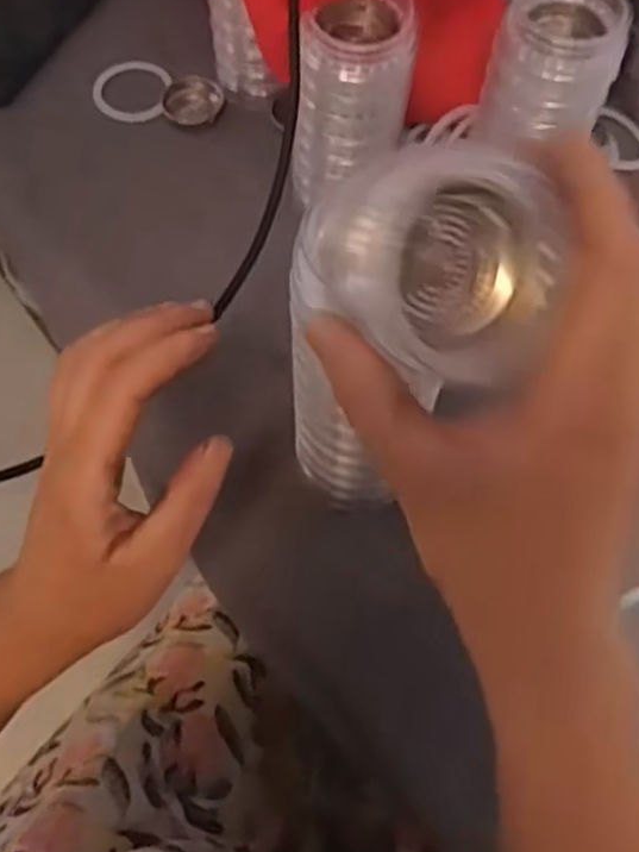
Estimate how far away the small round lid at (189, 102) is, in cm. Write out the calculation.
Edges: (160, 103), (226, 103)
Physical span ≈ 4.9 cm
Span in the image = 226 − 160 = 66 px
Focal length ≈ 840 px
Depth = focal length × physical span / span in the image = 840 × 4.9 / 66 = 62.4 cm
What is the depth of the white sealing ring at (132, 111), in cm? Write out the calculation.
Edges: (92, 83), (172, 83)
Physical span ≈ 6.1 cm
Span in the image = 172 − 92 = 80 px
Depth = focal length × physical span / span in the image = 840 × 6.1 / 80 = 64.0 cm
